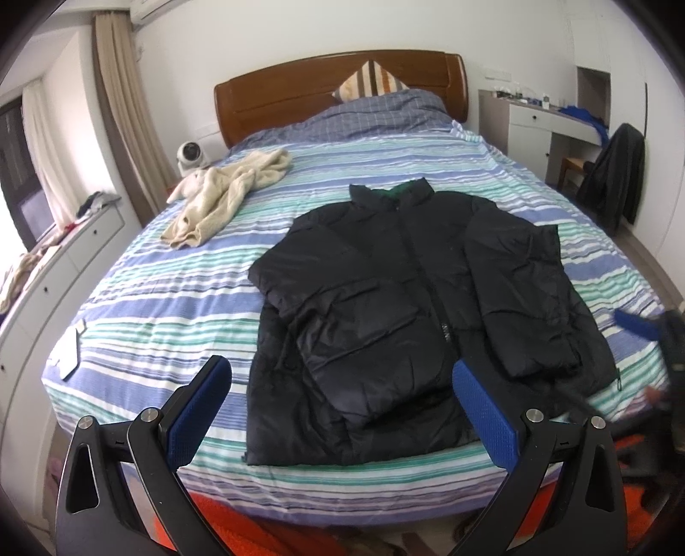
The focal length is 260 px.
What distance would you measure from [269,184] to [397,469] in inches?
37.12

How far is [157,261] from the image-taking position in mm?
628

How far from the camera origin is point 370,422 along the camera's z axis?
231mm

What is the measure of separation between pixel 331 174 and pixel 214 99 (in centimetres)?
153.6

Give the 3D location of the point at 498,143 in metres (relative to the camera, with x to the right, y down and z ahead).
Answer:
(1.127, -1.004, 1.468)

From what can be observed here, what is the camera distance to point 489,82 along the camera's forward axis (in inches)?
54.49

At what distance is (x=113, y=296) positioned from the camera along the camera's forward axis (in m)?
0.54

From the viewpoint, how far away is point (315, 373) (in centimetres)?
29.5

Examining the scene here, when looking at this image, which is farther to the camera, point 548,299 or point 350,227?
point 350,227

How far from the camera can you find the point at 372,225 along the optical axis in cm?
56.2

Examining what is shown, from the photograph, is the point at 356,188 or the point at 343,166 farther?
the point at 343,166

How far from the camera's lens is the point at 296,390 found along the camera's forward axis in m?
0.29

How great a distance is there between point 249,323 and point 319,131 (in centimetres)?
141.8

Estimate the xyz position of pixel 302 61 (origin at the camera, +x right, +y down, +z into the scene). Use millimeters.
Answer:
(-263, -1498, 1323)

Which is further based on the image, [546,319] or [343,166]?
[343,166]

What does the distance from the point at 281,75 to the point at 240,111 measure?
0.40 metres

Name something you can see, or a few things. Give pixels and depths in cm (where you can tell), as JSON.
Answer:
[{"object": "striped pillow", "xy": [367, 81], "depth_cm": 135.6}, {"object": "desk", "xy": [539, 124], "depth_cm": 118.9}, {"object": "cream sweater", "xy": [231, 197], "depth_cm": 76.7}, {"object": "dark coat", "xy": [617, 180]}, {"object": "wooden headboard", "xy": [299, 89], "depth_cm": 145.2}, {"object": "black puffer jacket", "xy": [402, 316], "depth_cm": 31.8}]

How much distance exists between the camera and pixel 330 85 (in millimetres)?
1429
